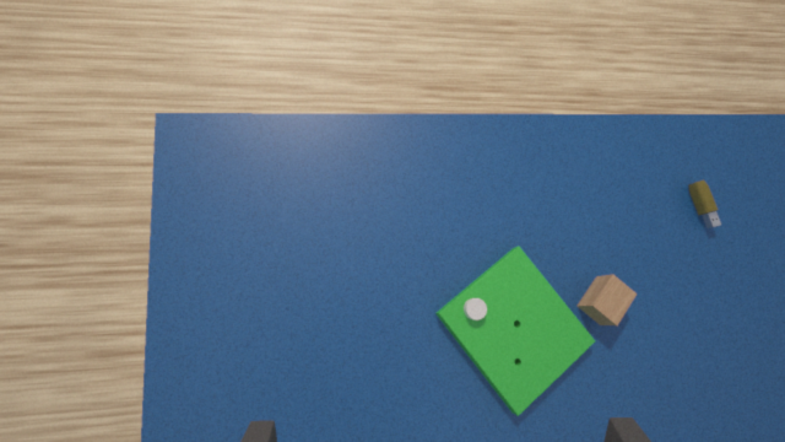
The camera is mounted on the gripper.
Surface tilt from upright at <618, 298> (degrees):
90
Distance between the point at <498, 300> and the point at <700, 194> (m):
0.197
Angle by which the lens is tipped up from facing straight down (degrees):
14
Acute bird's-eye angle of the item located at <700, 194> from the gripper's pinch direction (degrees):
75
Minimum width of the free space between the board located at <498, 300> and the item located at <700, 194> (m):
0.144
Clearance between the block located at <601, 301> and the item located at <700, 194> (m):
0.099
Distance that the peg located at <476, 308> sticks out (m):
0.007
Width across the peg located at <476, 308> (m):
0.015
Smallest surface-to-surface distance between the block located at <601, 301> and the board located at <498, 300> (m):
0.011
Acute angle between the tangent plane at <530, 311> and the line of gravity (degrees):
90
